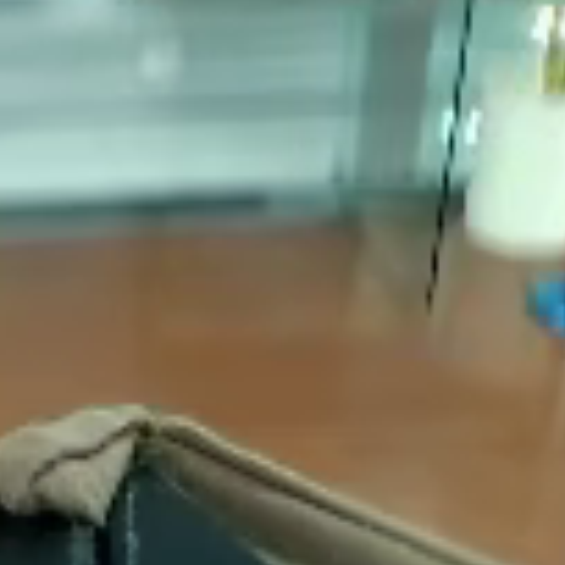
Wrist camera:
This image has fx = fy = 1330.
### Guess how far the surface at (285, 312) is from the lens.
136.7 centimeters.

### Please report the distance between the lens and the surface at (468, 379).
Close to 128.2 centimeters.

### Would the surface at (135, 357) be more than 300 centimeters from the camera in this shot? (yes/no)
no

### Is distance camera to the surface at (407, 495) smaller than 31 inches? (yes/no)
no

